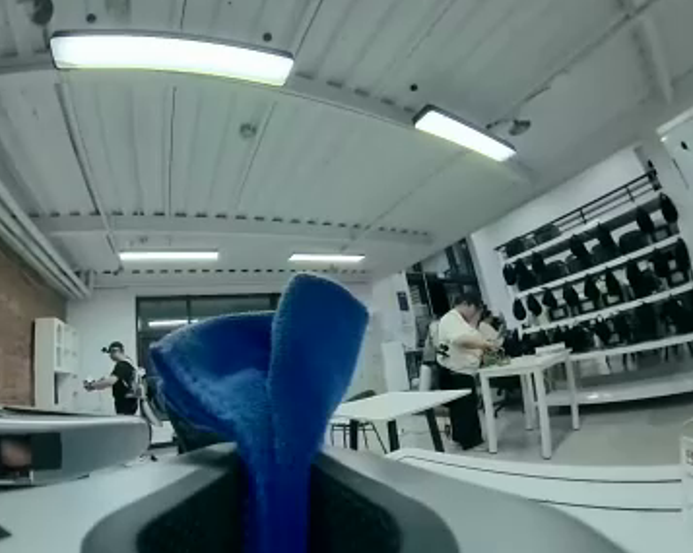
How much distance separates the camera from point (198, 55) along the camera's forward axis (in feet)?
3.721

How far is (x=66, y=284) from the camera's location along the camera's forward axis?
2.776m

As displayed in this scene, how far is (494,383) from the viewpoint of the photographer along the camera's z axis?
358.5 cm

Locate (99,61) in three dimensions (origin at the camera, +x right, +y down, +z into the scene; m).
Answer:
(-1.093, -1.079, 0.915)

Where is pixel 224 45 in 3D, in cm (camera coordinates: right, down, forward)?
(-52.6, -113.3, 113.8)

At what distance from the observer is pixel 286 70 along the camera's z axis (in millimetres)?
1392

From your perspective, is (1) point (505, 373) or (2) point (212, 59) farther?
(1) point (505, 373)

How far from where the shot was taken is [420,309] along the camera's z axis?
5.597 meters

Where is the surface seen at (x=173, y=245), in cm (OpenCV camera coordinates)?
(-225.8, -45.2, 343.2)

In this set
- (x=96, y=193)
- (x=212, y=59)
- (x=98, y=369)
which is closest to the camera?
(x=212, y=59)

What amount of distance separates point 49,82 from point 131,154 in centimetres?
98.6

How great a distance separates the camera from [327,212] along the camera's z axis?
3.724m

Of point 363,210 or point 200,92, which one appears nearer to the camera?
point 200,92

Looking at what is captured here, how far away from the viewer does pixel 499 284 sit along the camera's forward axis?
5.198m

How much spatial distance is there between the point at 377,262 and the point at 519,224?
2.649m

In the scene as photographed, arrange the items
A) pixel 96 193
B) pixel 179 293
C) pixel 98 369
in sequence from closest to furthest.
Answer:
pixel 96 193
pixel 98 369
pixel 179 293

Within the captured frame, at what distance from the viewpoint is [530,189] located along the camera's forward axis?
3.795 meters

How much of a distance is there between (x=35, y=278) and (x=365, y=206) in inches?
169.12

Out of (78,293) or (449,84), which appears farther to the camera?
(78,293)

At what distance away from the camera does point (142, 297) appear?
3.776 metres

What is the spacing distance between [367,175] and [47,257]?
12.080ft

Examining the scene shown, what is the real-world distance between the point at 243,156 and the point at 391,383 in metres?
4.452

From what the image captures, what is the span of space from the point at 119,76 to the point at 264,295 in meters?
3.916
